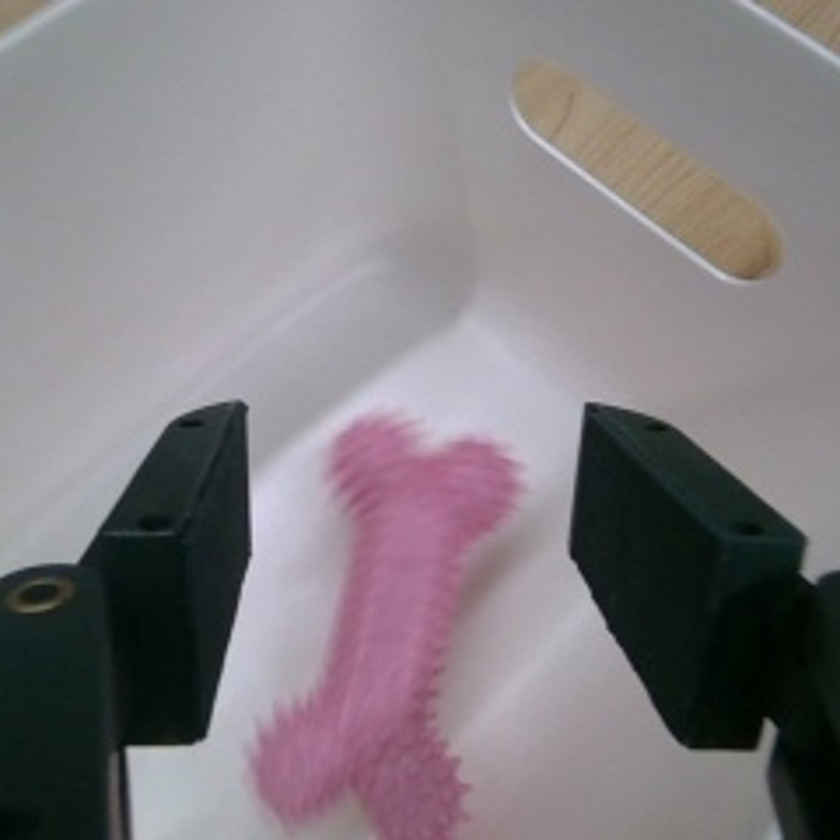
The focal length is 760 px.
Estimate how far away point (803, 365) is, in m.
0.19
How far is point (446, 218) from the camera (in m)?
0.27
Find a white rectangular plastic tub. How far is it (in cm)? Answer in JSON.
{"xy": [208, 201], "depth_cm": 22.1}
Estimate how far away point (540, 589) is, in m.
0.25
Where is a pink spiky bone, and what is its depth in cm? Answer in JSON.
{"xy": [351, 740], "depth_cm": 23.0}
